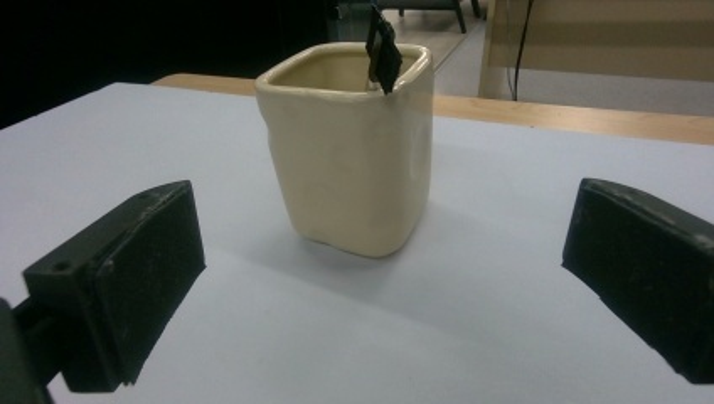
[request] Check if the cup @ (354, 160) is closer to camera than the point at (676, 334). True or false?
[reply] false
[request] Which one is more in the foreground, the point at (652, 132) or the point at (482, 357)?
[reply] the point at (482, 357)
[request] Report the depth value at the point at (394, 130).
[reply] 18 cm
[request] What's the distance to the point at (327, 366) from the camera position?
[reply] 18 cm
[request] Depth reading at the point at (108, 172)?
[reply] 36 cm
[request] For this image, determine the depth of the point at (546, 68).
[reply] 134 cm
